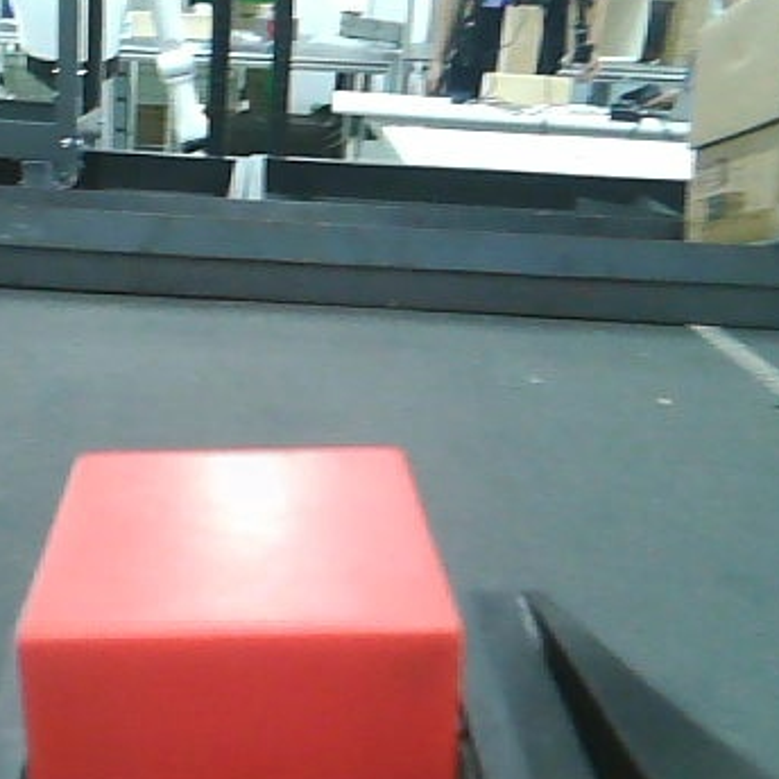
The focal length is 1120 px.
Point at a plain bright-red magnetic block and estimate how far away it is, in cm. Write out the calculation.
Position in the image: (243, 628)
Edges: (23, 697), (458, 697)
Size in the image = 458 - 23 = 435 px
True size ≈ 3.2 cm
Depth = focal length * true size / size in the image = 1120 * 3.2 / 435 = 8.2 cm
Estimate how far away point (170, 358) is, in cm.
87.3
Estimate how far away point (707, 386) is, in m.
0.88
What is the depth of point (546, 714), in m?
0.10
